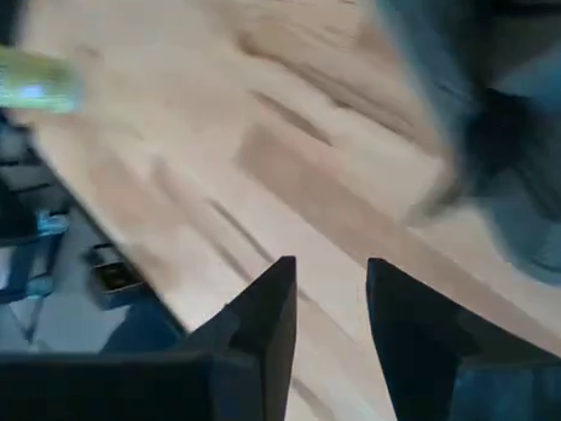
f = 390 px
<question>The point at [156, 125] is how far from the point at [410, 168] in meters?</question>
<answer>0.280</answer>
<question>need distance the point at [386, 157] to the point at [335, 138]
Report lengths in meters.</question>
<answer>0.044</answer>
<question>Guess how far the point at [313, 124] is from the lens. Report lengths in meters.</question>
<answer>0.309</answer>
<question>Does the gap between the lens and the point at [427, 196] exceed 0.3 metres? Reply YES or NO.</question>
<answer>NO.</answer>
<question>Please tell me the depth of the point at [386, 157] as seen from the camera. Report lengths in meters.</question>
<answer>0.276</answer>
